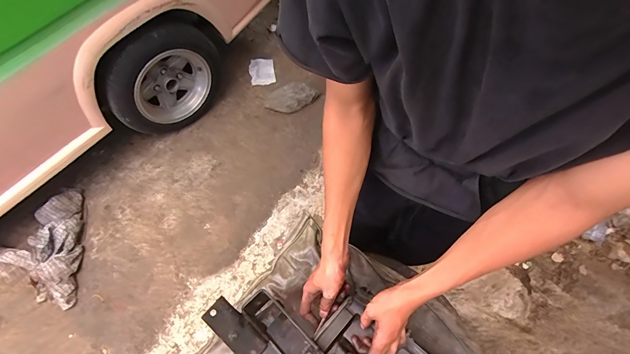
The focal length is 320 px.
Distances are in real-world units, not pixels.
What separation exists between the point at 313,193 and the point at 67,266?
3.312 feet

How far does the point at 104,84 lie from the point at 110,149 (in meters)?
0.346

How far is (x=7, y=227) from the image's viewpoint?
123.2cm

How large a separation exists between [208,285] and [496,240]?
3.710 ft

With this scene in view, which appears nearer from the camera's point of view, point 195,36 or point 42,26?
point 42,26

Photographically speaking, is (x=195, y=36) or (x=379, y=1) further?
(x=195, y=36)

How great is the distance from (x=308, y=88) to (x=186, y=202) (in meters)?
0.778

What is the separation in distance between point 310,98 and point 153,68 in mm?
693

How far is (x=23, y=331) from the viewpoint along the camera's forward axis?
1176mm

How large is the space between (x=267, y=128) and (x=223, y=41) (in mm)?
470

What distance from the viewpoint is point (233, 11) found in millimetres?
1405

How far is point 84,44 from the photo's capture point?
995 millimetres

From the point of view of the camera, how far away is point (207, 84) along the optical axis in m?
1.492

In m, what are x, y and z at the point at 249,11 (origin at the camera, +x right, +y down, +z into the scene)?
(-0.305, -0.775, 1.478)

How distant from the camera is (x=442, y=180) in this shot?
1.444 ft

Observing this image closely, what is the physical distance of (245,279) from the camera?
1272mm

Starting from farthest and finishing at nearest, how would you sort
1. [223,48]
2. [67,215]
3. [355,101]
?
[223,48] > [67,215] > [355,101]

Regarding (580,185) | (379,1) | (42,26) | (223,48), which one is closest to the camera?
(379,1)

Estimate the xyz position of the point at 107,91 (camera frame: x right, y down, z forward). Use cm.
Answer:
(-76.5, -31.6, 116.3)

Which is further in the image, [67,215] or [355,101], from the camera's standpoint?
[67,215]

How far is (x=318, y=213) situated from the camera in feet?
4.534

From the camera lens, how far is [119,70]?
111.7 centimetres

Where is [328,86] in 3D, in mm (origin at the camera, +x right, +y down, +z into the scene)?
(17, -116, 405)
